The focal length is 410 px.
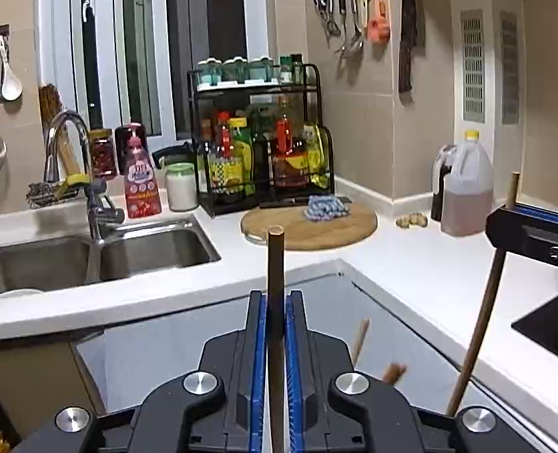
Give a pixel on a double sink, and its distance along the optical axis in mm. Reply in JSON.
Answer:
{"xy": [90, 260], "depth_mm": 976}

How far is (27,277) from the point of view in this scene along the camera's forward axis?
40.67 inches

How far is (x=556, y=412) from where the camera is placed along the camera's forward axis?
386 millimetres

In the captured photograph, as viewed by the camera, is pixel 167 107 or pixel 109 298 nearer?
pixel 109 298

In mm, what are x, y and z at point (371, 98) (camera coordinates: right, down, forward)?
(246, -337, 1030)

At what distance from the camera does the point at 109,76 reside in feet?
3.940

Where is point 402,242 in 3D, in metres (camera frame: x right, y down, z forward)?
(0.287, 0.039, 0.923)

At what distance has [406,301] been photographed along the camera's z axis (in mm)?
687

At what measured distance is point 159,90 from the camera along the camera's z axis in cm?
126.2

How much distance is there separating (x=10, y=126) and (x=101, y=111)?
31.7cm

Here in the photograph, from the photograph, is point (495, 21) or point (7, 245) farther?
point (7, 245)

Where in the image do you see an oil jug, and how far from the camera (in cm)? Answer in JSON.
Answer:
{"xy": [467, 193], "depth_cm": 88.8}

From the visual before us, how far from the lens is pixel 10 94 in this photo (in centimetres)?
98.2

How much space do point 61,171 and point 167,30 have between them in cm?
58.4

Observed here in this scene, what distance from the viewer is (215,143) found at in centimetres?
116.0

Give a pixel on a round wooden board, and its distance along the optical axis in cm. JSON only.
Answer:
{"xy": [308, 228], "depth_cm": 99.6}

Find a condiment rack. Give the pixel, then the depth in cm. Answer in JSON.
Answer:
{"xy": [263, 160], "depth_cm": 125.5}

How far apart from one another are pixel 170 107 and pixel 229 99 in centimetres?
22.0

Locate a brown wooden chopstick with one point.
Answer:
(275, 260)

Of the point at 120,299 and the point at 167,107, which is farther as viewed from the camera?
the point at 167,107

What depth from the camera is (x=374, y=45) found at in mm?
959

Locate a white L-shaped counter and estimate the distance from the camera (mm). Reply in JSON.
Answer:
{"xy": [417, 273], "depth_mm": 779}

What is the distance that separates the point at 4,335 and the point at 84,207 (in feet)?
1.960
